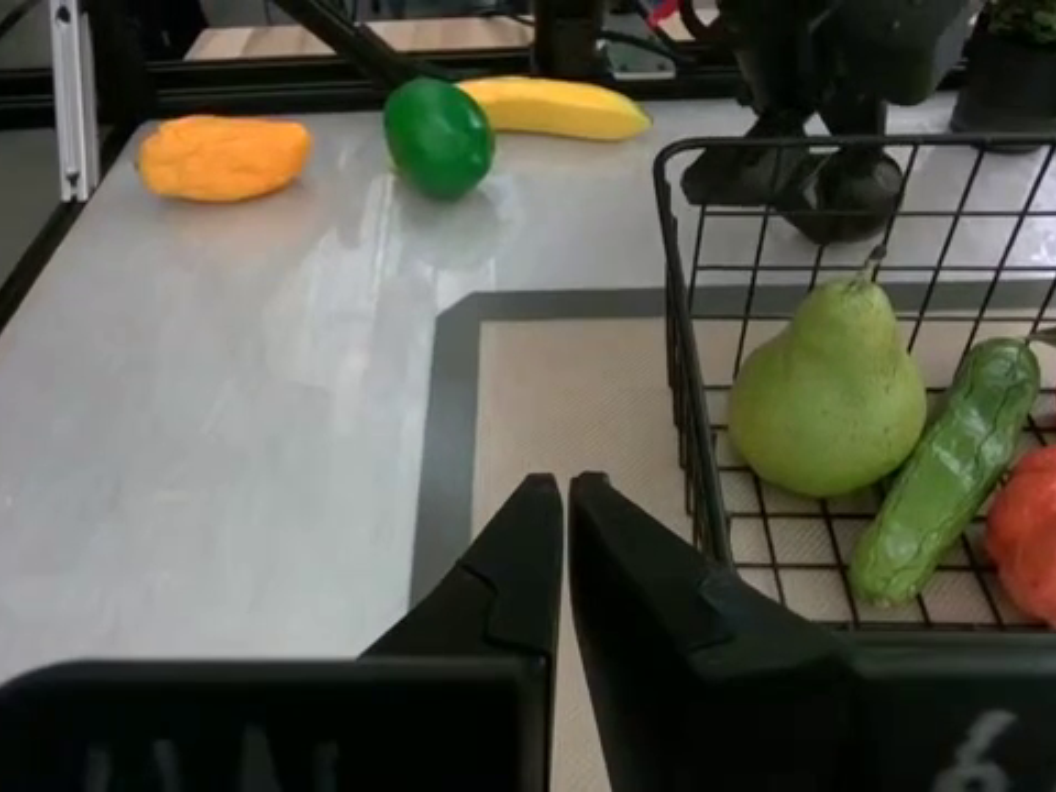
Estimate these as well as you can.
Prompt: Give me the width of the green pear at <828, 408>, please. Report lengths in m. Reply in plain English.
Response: The real width of the green pear at <828, 408> is roughly 0.076 m.

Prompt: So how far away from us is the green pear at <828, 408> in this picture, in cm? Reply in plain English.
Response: The green pear at <828, 408> lies at roughly 28.8 cm from the camera.

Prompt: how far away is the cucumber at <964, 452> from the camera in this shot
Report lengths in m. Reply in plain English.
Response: The z-distance from the camera to the cucumber at <964, 452> is 0.299 m.

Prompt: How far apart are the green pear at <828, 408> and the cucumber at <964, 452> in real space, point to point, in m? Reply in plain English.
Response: Going straight from the green pear at <828, 408> to the cucumber at <964, 452> covers 0.067 m.

